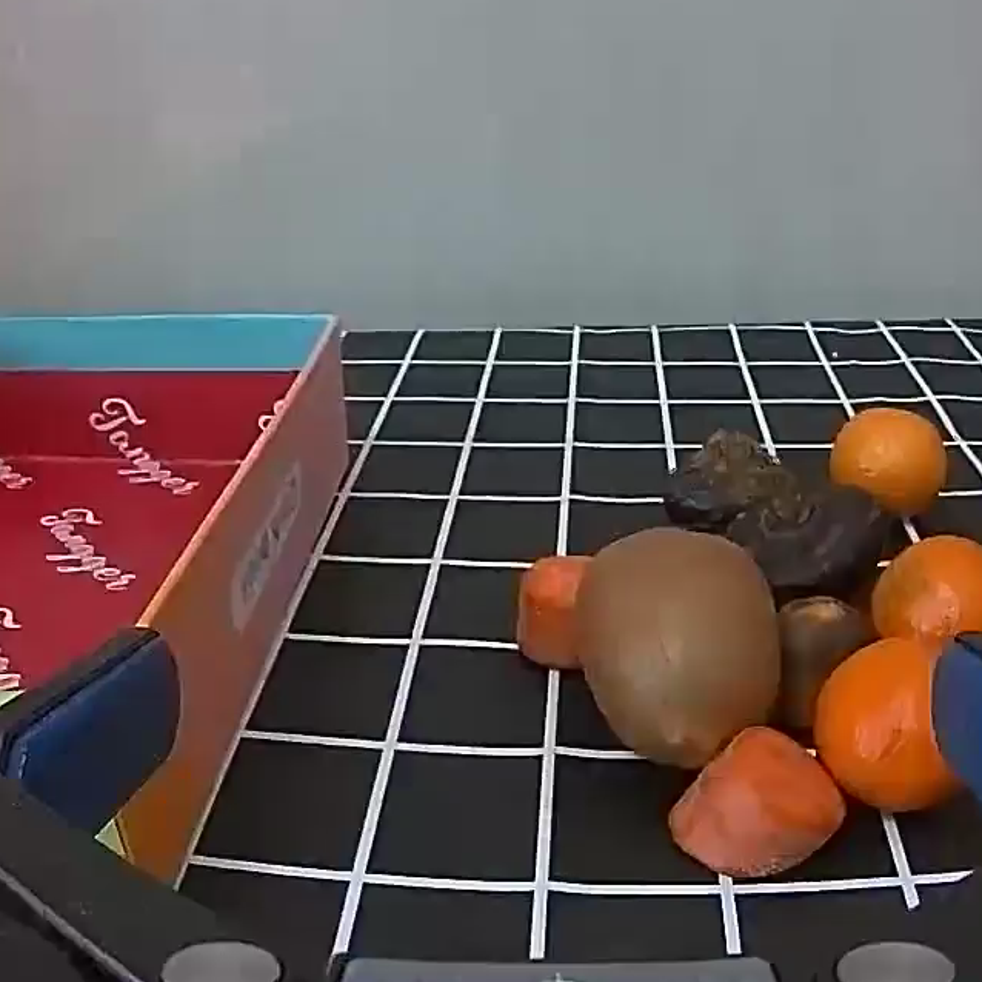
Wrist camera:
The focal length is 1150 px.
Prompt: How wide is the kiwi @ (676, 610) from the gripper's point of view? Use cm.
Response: About 4.6 cm.

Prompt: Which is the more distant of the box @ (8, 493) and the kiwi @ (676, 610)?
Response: The box.

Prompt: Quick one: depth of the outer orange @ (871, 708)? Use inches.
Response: About 9.4 in.

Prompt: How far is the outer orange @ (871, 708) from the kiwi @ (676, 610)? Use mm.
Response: About 50 mm.

